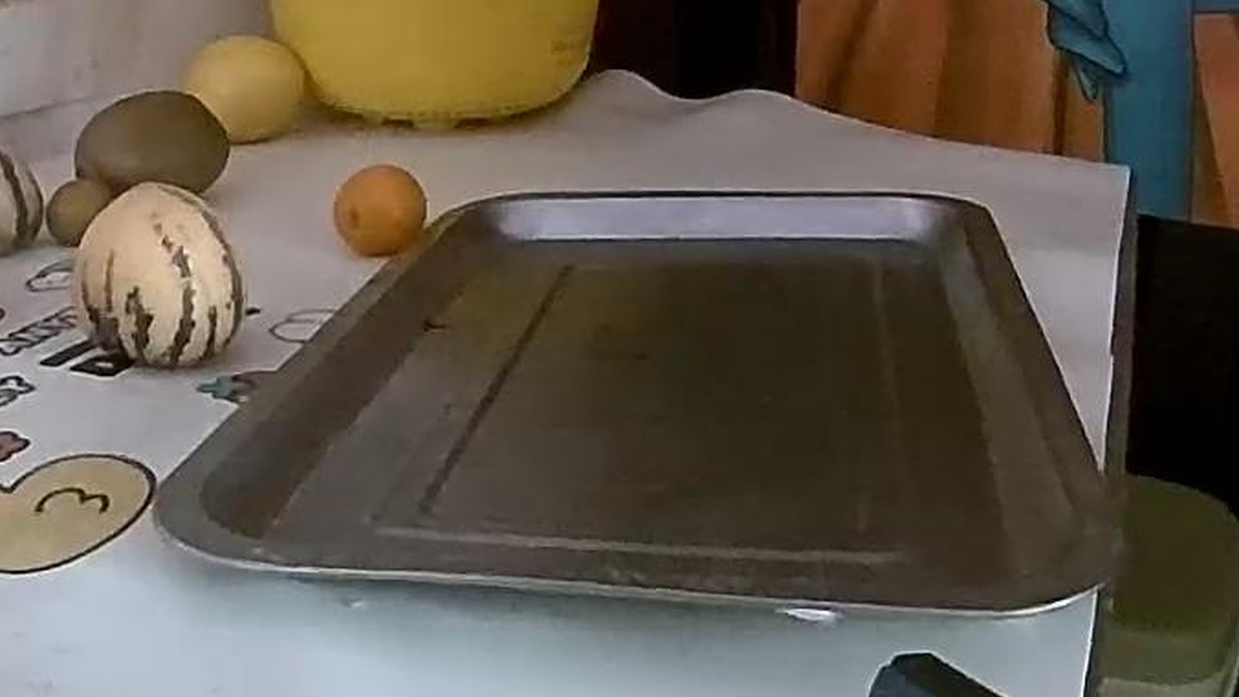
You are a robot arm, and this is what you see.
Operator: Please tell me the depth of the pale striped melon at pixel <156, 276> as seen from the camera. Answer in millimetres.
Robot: around 395 mm
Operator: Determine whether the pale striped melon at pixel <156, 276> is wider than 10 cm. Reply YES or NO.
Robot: NO
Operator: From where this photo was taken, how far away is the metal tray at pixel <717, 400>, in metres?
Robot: around 0.38 m
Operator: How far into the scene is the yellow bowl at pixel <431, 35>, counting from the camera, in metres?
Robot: around 0.69 m
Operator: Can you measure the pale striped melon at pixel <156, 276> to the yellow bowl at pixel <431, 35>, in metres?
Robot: around 0.33 m
